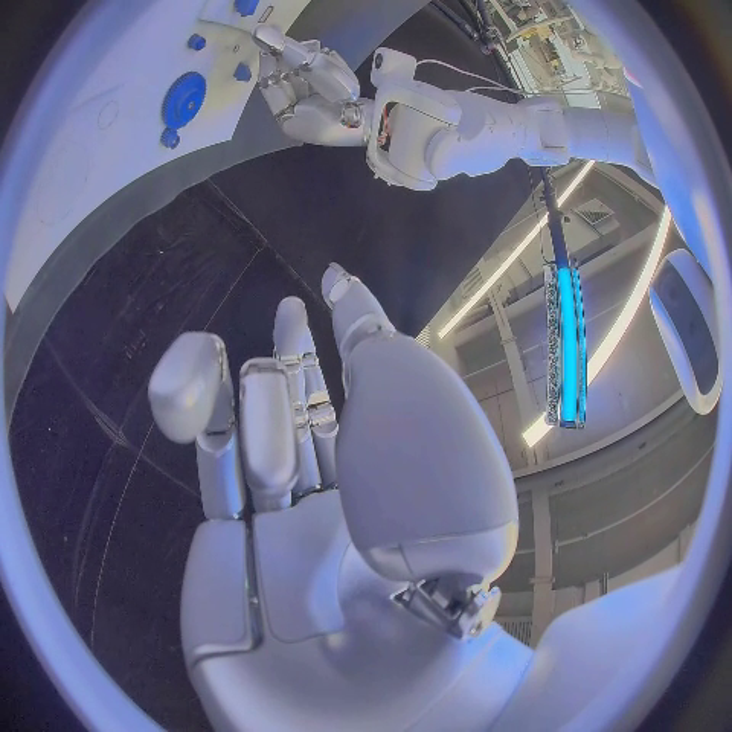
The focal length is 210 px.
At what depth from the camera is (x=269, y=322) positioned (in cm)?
79.2

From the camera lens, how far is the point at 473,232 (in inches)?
41.05

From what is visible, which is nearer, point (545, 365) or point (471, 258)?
point (471, 258)

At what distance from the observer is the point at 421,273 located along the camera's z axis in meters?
1.129

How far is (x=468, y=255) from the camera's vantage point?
1.122m

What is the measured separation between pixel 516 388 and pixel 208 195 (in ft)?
8.887

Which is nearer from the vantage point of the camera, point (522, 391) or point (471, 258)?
point (471, 258)

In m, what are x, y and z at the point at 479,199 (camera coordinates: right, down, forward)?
(0.702, -0.780, 0.933)

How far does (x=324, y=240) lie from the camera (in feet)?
2.924

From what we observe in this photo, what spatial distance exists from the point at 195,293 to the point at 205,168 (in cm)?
46.8

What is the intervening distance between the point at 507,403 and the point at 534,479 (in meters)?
1.303

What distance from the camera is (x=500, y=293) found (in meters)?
2.736

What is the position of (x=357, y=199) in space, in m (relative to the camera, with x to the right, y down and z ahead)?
(-0.009, -0.610, 0.826)

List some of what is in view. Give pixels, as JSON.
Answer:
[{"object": "bare palm", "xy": [328, 458]}]

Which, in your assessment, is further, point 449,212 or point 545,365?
point 545,365

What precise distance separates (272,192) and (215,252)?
310 millimetres

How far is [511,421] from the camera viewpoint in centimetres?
215.8

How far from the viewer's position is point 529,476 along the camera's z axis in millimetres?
1181
